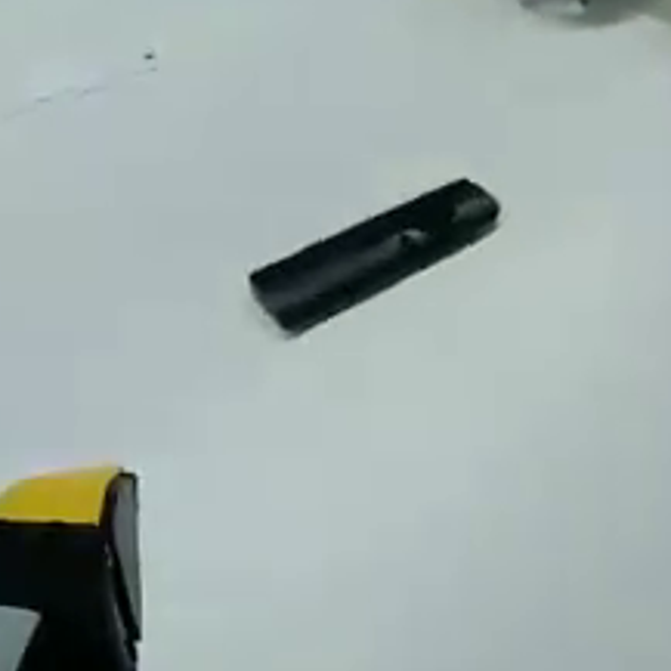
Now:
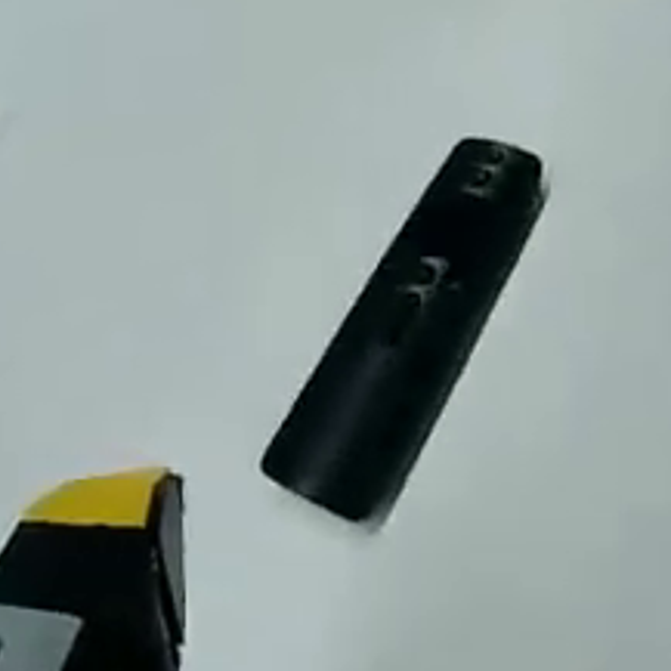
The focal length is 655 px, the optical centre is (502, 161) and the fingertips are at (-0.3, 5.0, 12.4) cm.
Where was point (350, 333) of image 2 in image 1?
[352, 234]
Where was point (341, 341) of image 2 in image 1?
[339, 239]
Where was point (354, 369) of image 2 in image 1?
[350, 250]
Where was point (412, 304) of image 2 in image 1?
[393, 236]
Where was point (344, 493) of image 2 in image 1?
[295, 313]
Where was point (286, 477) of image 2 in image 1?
[262, 290]
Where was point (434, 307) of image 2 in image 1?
[398, 246]
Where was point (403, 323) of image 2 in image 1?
[385, 240]
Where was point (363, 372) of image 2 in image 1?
[355, 254]
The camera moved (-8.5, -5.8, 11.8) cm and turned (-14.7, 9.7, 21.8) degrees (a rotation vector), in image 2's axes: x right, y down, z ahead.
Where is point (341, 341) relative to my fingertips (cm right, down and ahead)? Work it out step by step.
Match in image 1: (339, 239)
Lens distortion: small
With the camera's turn undone = (339, 239) rotated by (14.7, -9.7, -21.8) degrees = (231, 153)
Parallax in y = 153 - 341 = -188 px
Pixels from centre = 153 - 161 = -8 px
Depth = (focal length * move down - pixels from centre * move ahead) / parallax = (655 * (-5.8) - (-8) * 11.8) / (-188) = (-3799 - (-94.4)) / (-188) = -3704.6 / (-188) = 19.7 cm
Right of the camera ~ -5.1 cm
Down from the camera ~ 5.7 cm
Offset = (right, down, depth) - fingertips = (-5.1, 5.7, 19.7) - (-0.3, 5.0, 12.4) = (-4.8, 0.7, 7.3) cm
Would closing now pinch that exact spot? no
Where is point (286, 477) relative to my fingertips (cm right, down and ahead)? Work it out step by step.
Match in image 1: (262, 290)
Lens distortion: too large to triangulate
Depth ~ 17.2 cm
Right of the camera ~ -6.5 cm
Down from the camera ~ 9.5 cm
Offset = (right, down, depth) - fingertips = (-6.5, 9.5, 17.2) - (-0.3, 5.0, 12.4) = (-6.2, 4.5, 4.8) cm
Would closing now pinch that exact spot? no
